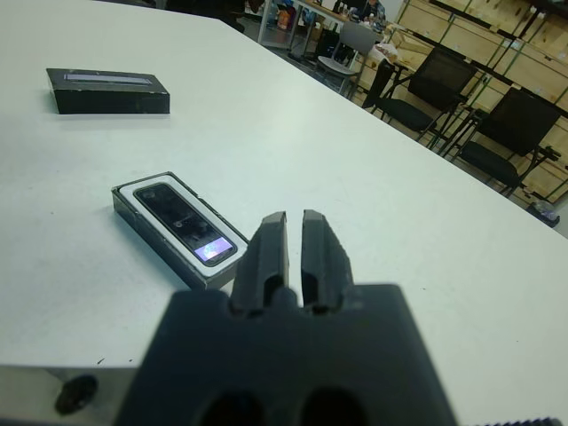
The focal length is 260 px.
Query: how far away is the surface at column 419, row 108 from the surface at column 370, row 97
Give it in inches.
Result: 19.5 inches.
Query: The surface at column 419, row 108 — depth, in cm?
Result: 242.9 centimeters.
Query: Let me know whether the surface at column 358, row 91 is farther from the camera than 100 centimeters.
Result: Yes.
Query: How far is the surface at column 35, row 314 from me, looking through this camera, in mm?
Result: 140 millimeters.
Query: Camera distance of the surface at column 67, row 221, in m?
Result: 0.185 meters.
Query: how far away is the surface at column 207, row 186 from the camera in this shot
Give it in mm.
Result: 260 millimeters.
